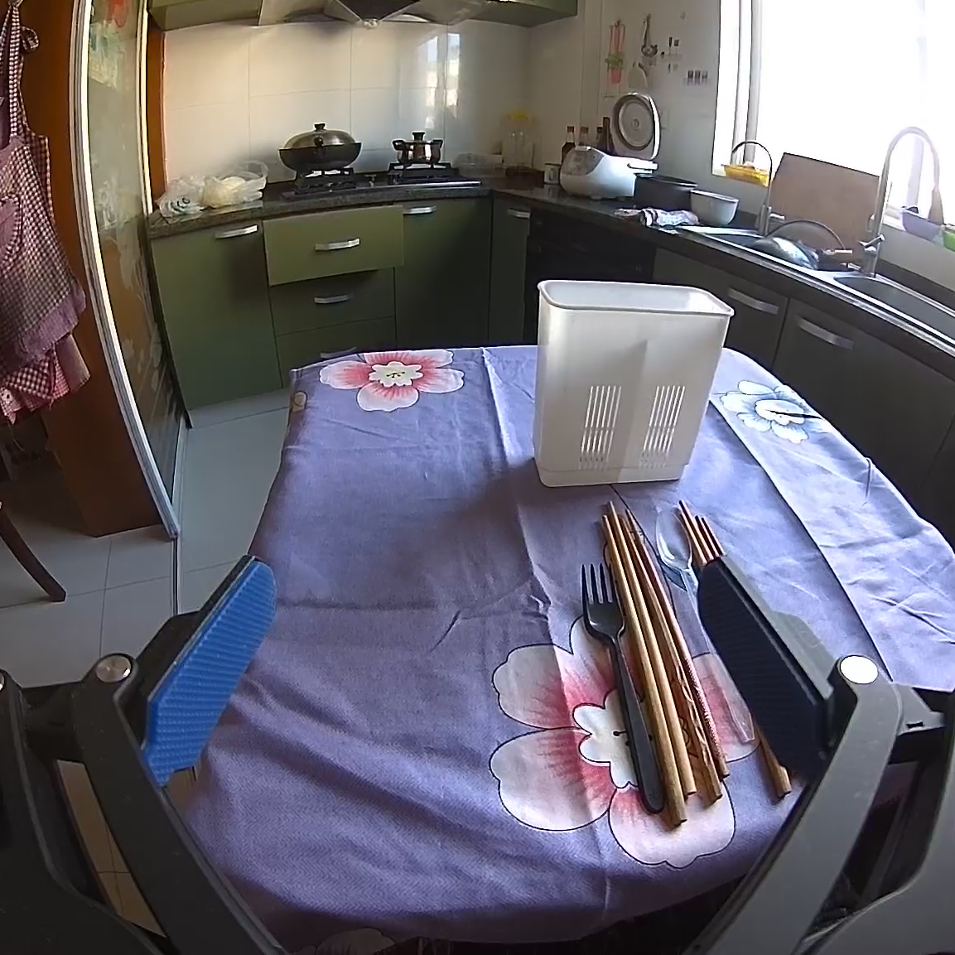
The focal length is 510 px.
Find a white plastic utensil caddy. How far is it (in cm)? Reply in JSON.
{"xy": [629, 354], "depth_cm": 35.0}
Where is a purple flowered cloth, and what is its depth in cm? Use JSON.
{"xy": [417, 762], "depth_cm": 21.6}
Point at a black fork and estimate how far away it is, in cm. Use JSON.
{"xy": [605, 620], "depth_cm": 29.4}
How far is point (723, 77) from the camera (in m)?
1.324
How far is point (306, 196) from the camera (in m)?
1.581
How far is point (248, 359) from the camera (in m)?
1.721
